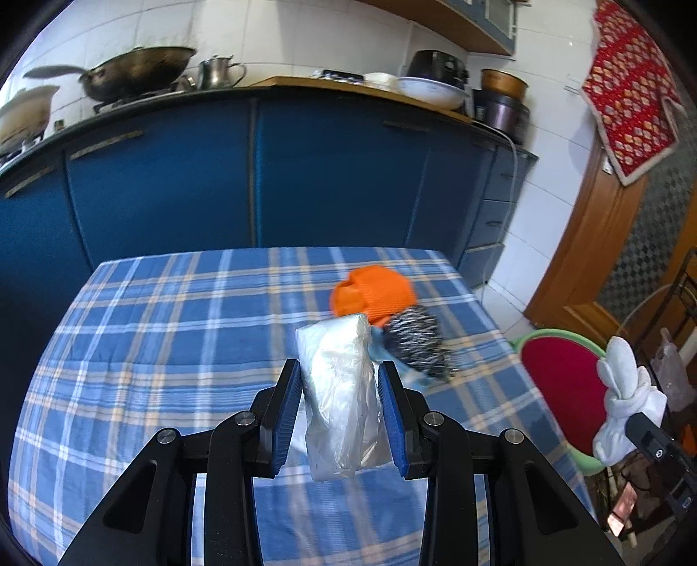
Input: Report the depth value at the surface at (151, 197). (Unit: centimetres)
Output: 38.1 cm.
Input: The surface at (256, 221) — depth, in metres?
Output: 0.536 m.
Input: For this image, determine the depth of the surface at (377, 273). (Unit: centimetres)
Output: 28.1 cm.
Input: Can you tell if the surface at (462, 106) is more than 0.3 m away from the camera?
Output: Yes.
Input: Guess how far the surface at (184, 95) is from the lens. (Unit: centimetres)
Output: 29.3 cm.
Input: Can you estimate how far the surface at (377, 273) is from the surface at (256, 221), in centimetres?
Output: 36.3 cm.
